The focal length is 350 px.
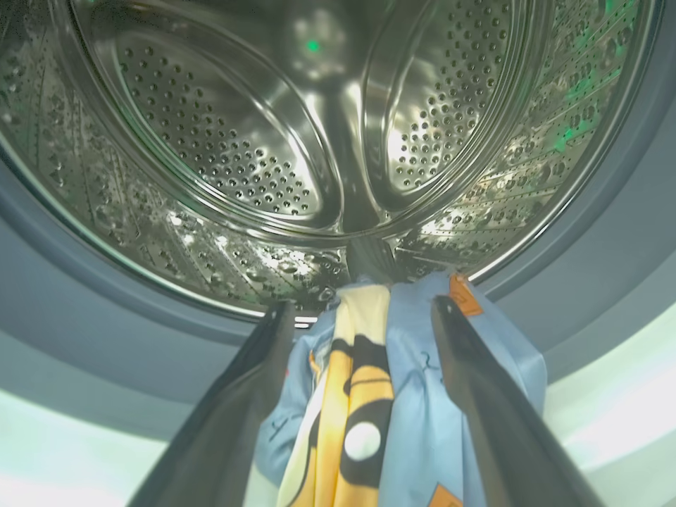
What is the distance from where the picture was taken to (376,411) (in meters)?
0.151

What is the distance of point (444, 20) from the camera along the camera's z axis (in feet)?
1.174

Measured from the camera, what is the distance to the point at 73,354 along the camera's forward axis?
0.141 m

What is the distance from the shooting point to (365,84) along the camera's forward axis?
37.9 cm

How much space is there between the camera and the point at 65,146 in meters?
0.312

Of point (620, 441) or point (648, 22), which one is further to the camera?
point (620, 441)

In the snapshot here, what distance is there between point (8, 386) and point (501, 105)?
482mm

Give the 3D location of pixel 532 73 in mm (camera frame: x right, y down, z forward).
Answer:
(216, -202, 363)

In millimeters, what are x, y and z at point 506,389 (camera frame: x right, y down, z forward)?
(33, 27, 66)

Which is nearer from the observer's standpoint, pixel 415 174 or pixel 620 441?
pixel 620 441

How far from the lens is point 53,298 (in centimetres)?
15.3

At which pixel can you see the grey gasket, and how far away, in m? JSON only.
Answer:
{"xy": [28, 296], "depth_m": 0.142}

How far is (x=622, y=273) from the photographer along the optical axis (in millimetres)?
140

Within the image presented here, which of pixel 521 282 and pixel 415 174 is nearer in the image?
pixel 521 282

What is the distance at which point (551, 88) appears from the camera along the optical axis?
1.123 ft

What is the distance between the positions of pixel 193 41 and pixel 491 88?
0.334 metres

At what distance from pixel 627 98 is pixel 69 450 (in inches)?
11.70

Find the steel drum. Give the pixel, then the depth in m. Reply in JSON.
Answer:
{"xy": [238, 141], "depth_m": 0.417}

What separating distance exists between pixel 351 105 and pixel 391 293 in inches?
10.58
